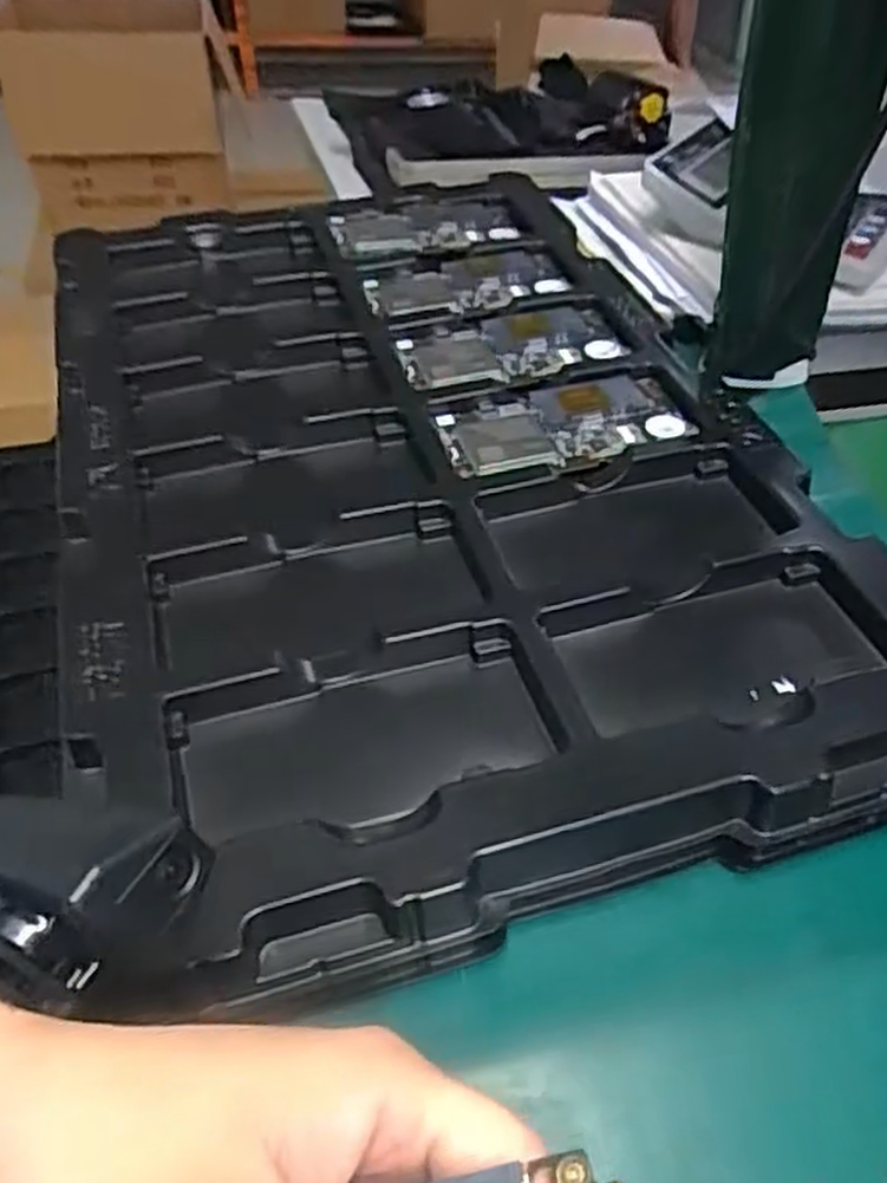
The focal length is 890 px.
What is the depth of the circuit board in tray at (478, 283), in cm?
55.7
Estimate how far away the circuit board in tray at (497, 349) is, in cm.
50.2
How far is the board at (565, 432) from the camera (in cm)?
45.7
